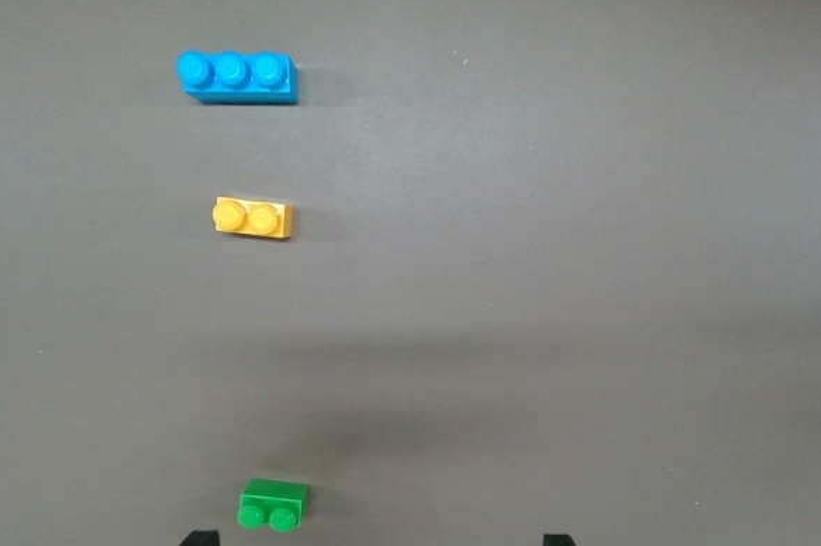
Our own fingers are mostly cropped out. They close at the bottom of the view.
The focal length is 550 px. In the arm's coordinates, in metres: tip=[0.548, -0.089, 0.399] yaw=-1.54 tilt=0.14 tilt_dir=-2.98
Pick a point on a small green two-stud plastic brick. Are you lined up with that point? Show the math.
Small green two-stud plastic brick: at (268, 501)
Where the gripper would land: (400, 309)
Gap right in the picture ≈ -0.139 m
Gap up in the picture ≈ -0.189 m
Picture right, in the arm's axes = (cos(yaw), sin(yaw)) = (cos(-1.54), sin(-1.54)) = (0.031, -1.000)
Picture up, in the arm's axes = (-sin(yaw), cos(yaw)) = (1.000, 0.031)
Move = gap right × picture right + gap up × picture up = -0.139 × (0.031, -1.000) + (-0.189) × (1.000, 0.031) = (-0.193, 0.133) m
New position = tip + move = (0.548, -0.089) + (-0.193, 0.133) = (0.355, 0.044) m
Length of the move = √((-0.193)² + 0.133²) = 0.234 m
Lined up (within 0.02 m)? 0.234 ≥ 0.02, so no
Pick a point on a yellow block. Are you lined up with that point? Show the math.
Yellow block: at (237, 216)
Where the gripper would land: (400, 309)
Gap right in the picture ≈ -0.143 m
Gap up in the picture ≈ 0.096 m
Picture right, in the arm's axes = (cos(yaw), sin(yaw)) = (cos(-1.54), sin(-1.54)) = (0.031, -1.000)
Picture up, in the arm's axes = (-sin(yaw), cos(yaw)) = (1.000, 0.031)
Move = gap right × picture right + gap up × picture up = -0.143 × (0.031, -1.000) + 0.096 × (1.000, 0.031) = (0.092, 0.146) m
New position = tip + move = (0.548, -0.089) + (0.092, 0.146) = (0.640, 0.057) m
Length of the move = √(0.092² + 0.146²) = 0.173 m
Lined up (within 0.02 m)? 0.173 ≥ 0.02, so no
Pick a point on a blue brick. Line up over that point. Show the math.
Blue brick: at (227, 78)
Where the gripper would land: (400, 309)
Gap right in the picture ≈ -0.142 m
Gap up in the picture ≈ 0.211 m
Picture right, in the arm's axes = (cos(yaw), sin(yaw)) = (cos(-1.54), sin(-1.54)) = (0.031, -1.000)
Picture up, in the arm's axes = (-sin(yaw), cos(yaw)) = (1.000, 0.031)
Move = gap right × picture right + gap up × picture up = -0.142 × (0.031, -1.000) + 0.211 × (1.000, 0.031) = (0.207, 0.149) m
New position = tip + move = (0.548, -0.089) + (0.207, 0.149) = (0.755, 0.060) m
Length of the move = √(0.207² + 0.149²) = 0.255 m
Already lined up (within 0.02 m)? 0.255 ≥ 0.02, so no
